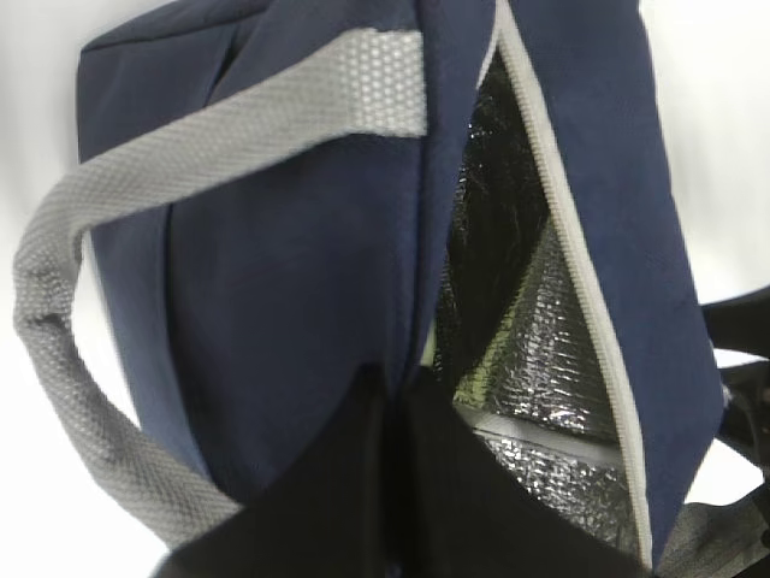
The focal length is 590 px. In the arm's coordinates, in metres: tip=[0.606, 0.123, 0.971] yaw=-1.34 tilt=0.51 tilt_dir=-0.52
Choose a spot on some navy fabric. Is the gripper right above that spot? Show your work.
Navy fabric: pixel (290, 301)
Where the gripper would land: (255, 330)
Error right in the image ≈ -0.018 m (as if seen from straight overhead; perspective puts the point's pixel right of the landing spot)
Error up in the image ≈ 0.025 m
Image right, in the arm's axes = (cos(yaw), sin(yaw)) = (cos(-1.34), sin(-1.34)) = (0.229, -0.973)
Image up, in the arm's axes = (-sin(yaw), cos(yaw)) = (0.973, 0.229)
Move = error right × image right + error up × image up = -0.018 × (0.229, -0.973) + 0.025 × (0.973, 0.229) = (0.020, 0.023) m
Target = tip + move = (0.606, 0.123) + (0.020, 0.023) = (0.626, 0.146) m
Length of the move = √(0.020² + 0.023²) = 0.030 m
Lined up (within 0.02 m)? 0.030 ≥ 0.02, so no
